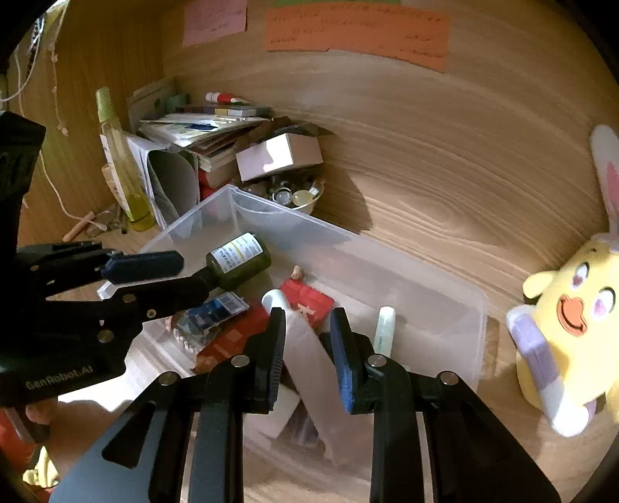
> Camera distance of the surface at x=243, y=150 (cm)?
24.0 cm
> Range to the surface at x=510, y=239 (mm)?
195 mm
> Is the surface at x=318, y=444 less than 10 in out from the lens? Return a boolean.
True
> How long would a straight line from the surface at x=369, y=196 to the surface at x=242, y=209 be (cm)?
15.0 cm
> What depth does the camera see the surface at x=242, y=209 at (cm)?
23.7 cm
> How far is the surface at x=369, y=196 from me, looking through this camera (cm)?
27.7 cm
